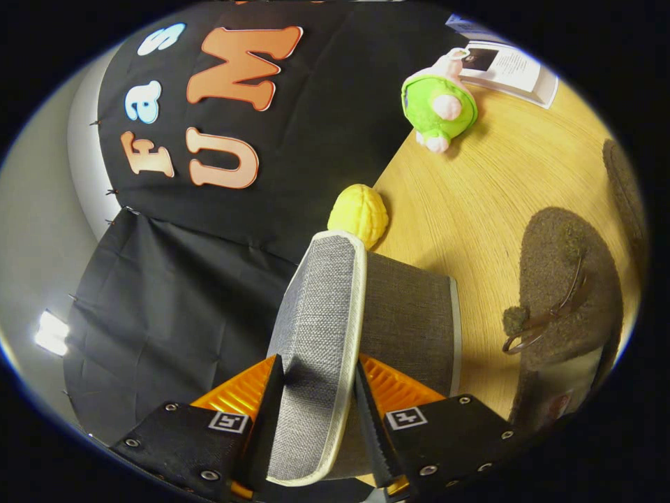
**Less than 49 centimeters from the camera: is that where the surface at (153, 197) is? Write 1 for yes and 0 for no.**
0

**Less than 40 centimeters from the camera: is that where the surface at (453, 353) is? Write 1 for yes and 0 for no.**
1

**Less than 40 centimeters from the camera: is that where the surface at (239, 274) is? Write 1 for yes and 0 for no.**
0

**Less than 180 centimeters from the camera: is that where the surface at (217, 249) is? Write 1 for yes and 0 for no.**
1

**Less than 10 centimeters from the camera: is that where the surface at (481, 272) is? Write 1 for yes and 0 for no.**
0

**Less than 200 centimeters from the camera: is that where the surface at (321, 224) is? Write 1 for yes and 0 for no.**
1

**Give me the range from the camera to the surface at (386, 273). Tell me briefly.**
The camera is separated from the surface at (386, 273) by 19.6 centimeters.

